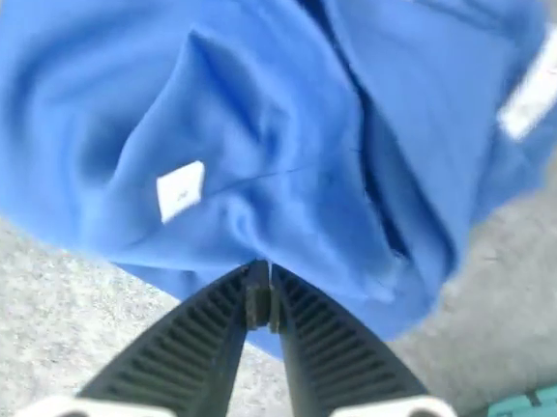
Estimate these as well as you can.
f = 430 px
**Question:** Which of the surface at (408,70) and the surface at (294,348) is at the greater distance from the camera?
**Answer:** the surface at (408,70)

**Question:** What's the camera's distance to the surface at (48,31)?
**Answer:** ~5.5 inches

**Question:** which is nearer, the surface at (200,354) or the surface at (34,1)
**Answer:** the surface at (200,354)

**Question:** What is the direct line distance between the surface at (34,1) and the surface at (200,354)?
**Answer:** ~4.7 inches

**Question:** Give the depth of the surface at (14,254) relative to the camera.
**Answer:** ~7.5 inches

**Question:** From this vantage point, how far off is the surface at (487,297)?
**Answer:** ~7.4 inches

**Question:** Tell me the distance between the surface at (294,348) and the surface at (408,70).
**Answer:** ~3.3 inches

